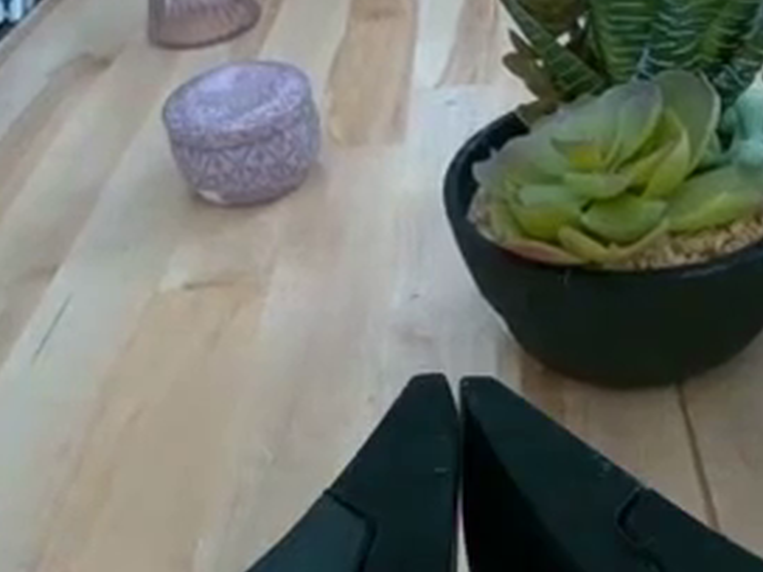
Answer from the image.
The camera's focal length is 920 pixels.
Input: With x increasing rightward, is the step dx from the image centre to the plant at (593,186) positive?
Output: yes
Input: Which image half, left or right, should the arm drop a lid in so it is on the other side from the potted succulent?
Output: left
